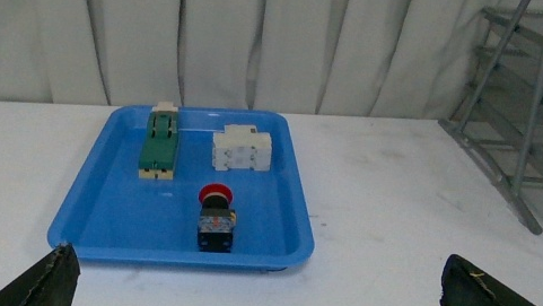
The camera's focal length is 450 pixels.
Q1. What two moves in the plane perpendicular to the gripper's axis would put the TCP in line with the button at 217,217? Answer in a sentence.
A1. Aligning the claw with the button at 217,217 in the gripper's frame takes 0.3 cm left and 21.8 cm down.

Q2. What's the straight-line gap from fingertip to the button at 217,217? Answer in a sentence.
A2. The fingertips are 36.6 cm from the button at 217,217.

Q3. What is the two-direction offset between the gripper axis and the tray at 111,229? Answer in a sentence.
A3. To line the gripper up with the tray at 111,229 in its own frame, it should move 12.1 cm left and 25.4 cm down.

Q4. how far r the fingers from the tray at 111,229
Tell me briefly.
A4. Approximately 42.4 cm.

